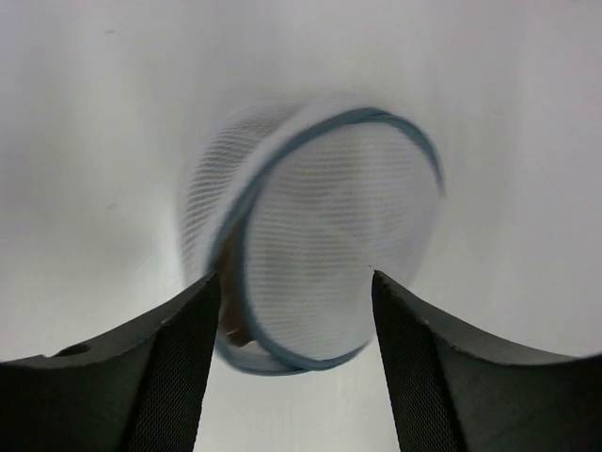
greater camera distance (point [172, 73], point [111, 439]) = point [172, 73]
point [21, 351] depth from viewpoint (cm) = 29.5
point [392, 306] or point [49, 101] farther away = point [49, 101]
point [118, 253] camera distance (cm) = 29.0
